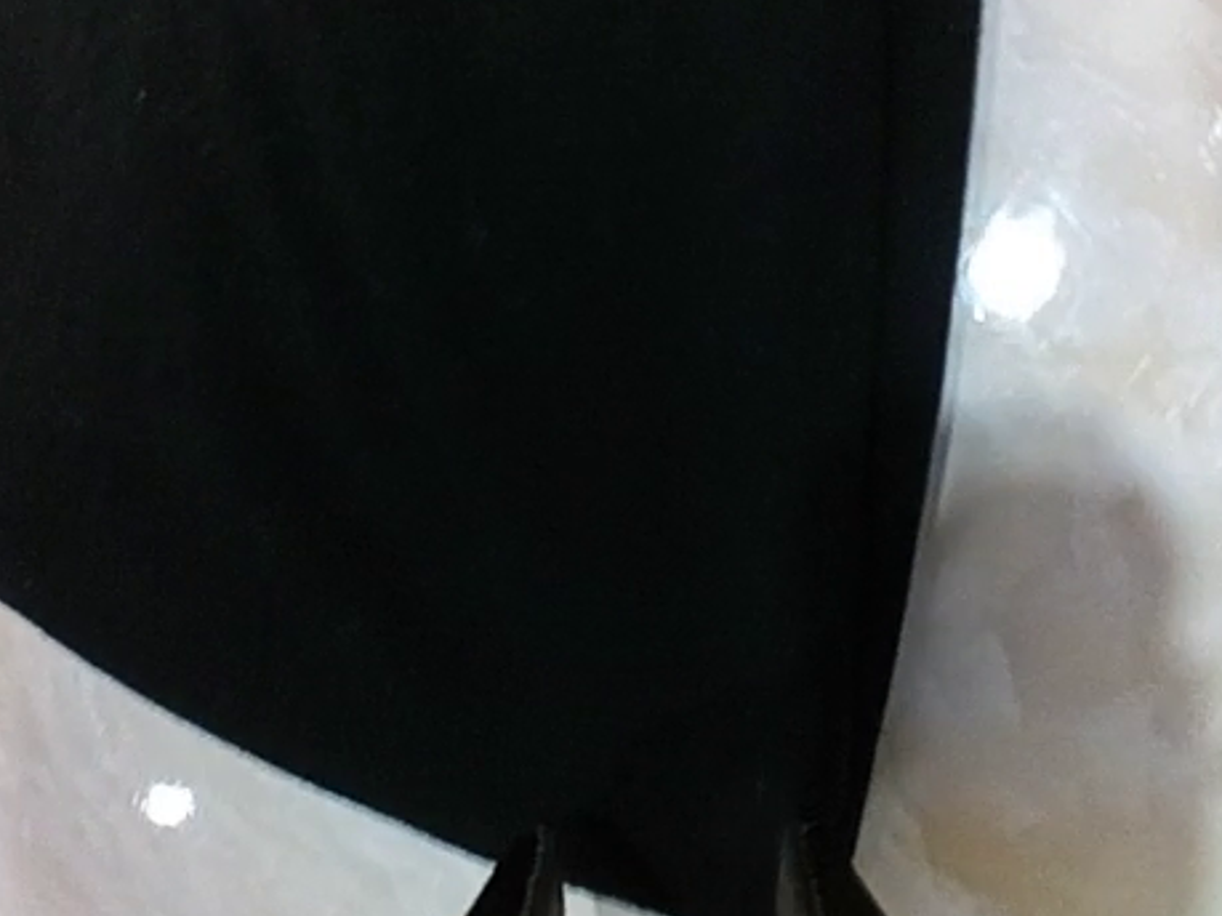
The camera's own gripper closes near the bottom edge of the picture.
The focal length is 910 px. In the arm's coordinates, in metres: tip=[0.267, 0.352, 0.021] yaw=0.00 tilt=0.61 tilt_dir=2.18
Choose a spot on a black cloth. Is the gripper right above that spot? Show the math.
Black cloth: pixel (403, 195)
Going straight down, the gripper lands at: (708, 831)
Error right in the image ≈ -0.042 m
Error up in the image ≈ 0.085 m
Image right, in the arm's axes = (cos(yaw), sin(yaw)) = (cos(0.00), sin(0.00)) = (1.000, 0.000)
Image up, in the arm's axes = (-sin(yaw), cos(yaw)) = (0.000, 1.000)
Move = error right × image right + error up × image up = -0.042 × (1.000, 0.000) + 0.085 × (0.000, 1.000) = (-0.042, 0.085) m
Goal = tip + move = (0.267, 0.352) + (-0.042, 0.085) = (0.225, 0.437) m
Length of the move = √((-0.042)² + 0.085²) = 0.095 m
Lined up (within 0.02 m)? 0.095 ≥ 0.02, so no
